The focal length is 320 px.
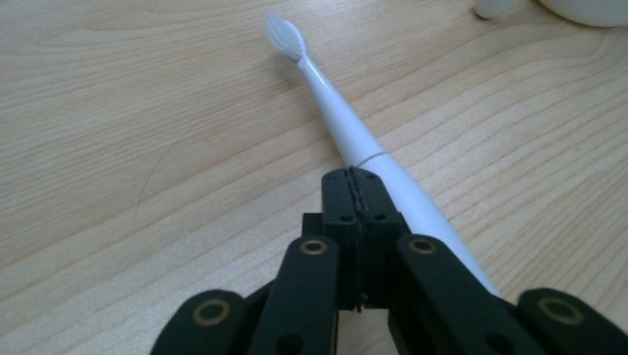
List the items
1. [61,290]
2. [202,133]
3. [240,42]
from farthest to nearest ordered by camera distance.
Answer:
1. [240,42]
2. [202,133]
3. [61,290]

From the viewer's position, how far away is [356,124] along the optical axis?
11.4 centimetres

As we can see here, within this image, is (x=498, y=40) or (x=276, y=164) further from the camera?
(x=498, y=40)

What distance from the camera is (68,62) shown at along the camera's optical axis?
14.8cm

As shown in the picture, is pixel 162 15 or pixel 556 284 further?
pixel 162 15

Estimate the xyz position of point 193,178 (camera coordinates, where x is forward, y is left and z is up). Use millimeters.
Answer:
(126, 47, 0)

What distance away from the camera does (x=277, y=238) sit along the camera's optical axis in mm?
117

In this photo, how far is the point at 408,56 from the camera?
158 millimetres

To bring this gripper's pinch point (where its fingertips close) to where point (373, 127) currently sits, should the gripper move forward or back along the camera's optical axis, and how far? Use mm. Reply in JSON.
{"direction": "forward", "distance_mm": 26}

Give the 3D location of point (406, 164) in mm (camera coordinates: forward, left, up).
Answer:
(132, -38, 5)

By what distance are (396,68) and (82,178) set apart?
5.64 inches

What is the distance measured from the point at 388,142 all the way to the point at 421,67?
0.05 metres

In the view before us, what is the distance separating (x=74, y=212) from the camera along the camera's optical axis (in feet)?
0.39

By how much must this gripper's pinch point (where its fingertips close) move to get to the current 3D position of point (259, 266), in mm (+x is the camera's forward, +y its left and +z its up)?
(-1, 29, -24)

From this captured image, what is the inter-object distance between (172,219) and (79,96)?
75 millimetres

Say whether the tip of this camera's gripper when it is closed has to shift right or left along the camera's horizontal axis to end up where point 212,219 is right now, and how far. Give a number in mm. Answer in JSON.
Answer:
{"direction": "left", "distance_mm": 47}

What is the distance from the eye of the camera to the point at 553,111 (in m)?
0.15

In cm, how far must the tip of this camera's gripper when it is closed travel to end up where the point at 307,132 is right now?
3.8

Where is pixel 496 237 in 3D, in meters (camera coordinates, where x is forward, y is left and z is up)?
(0.120, -0.069, -0.022)

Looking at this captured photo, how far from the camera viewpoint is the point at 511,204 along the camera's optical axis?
0.13 metres

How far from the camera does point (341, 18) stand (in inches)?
6.61

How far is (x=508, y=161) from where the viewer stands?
0.14 metres

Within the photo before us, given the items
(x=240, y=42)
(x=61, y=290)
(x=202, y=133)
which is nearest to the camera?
(x=61, y=290)

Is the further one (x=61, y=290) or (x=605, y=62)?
(x=605, y=62)

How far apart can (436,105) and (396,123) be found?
0.073 feet

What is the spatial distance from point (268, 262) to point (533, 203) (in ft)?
0.35

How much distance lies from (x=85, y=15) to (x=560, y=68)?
24.0 cm
